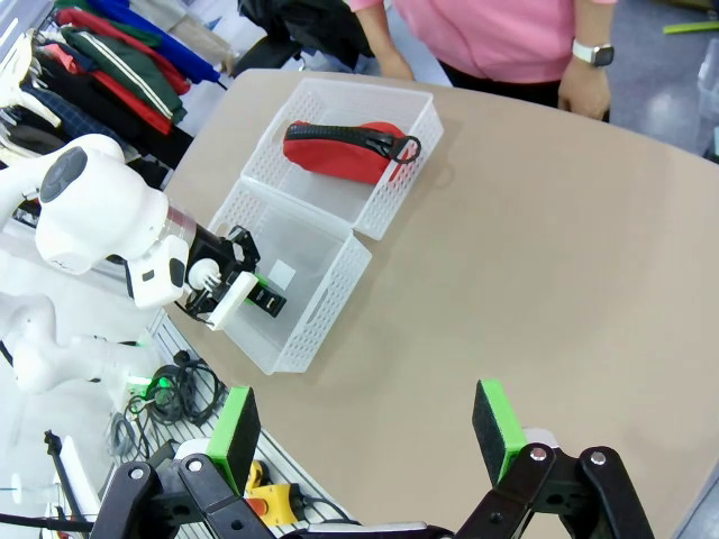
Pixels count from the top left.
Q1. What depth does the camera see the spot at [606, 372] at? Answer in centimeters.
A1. 36.2

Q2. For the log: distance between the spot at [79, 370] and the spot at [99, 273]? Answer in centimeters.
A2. 139.6

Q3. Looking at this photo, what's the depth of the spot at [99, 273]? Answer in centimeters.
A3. 190.9

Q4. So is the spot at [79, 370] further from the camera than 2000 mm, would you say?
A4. Nope

